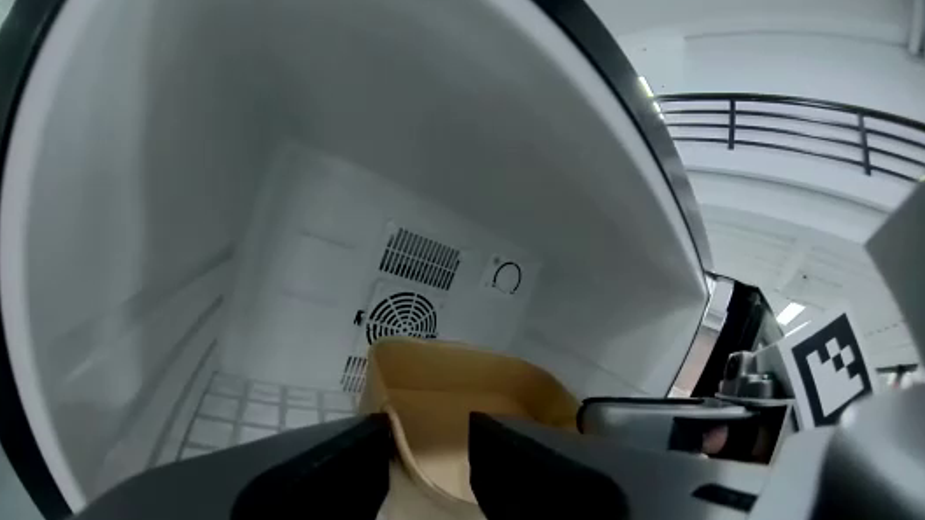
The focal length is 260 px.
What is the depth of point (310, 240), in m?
0.228
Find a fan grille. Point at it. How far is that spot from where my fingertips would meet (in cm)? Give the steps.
Where the fingertips would meet: pixel (444, 404), depth ≈ 11.0 cm
Fan grille: pixel (400, 321), depth ≈ 27.4 cm
Forward = object depth - fingertip depth = 27.4 - 11.0 = 16.4 cm
Right of the fingertips ≈ -3.5 cm
Down from the fingertips ≈ -1.4 cm
Total distance = sqrt(forward^2 + right^2 + down^2) = sqrt(16.4^2 + (-3.5)^2 + (-1.4)^2) = 16.8 cm
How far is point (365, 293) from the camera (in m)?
0.264
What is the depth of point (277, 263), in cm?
22.1
